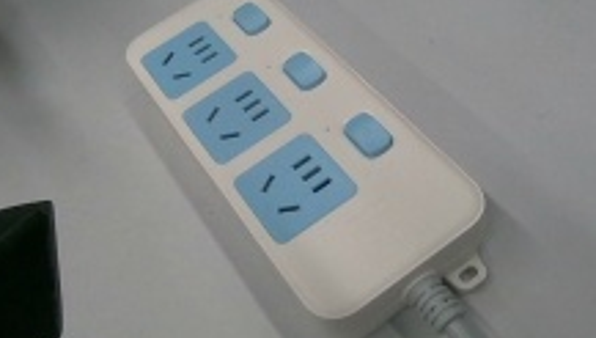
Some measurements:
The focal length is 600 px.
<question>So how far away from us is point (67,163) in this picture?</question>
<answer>From the viewpoint of this photo, point (67,163) is 0.279m away.</answer>
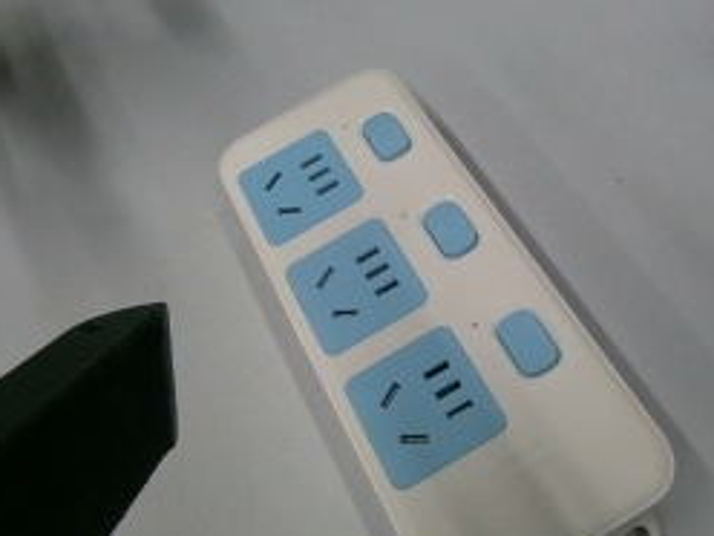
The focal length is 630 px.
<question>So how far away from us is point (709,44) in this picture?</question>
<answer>From the viewpoint of this photo, point (709,44) is 0.227m away.</answer>
